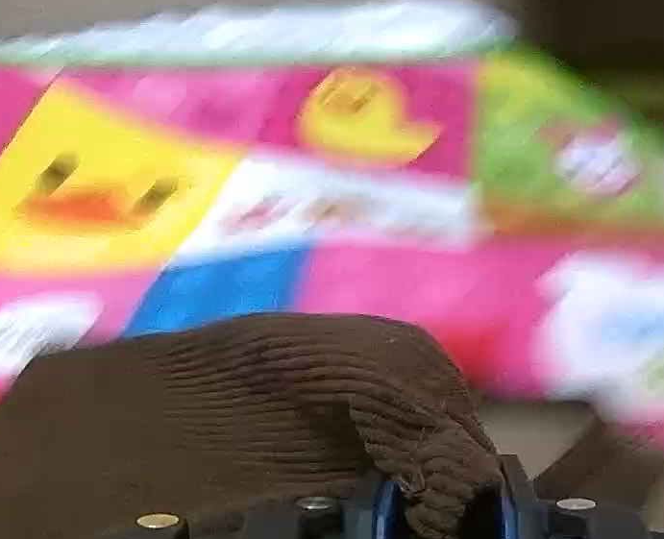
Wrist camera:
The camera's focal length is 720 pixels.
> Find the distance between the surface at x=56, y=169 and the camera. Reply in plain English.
Roughly 54 centimeters.
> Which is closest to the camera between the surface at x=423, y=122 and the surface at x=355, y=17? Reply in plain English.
The surface at x=423, y=122, by the look of it.
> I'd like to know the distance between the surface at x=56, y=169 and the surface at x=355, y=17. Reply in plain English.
About 68 centimeters, straight-line.
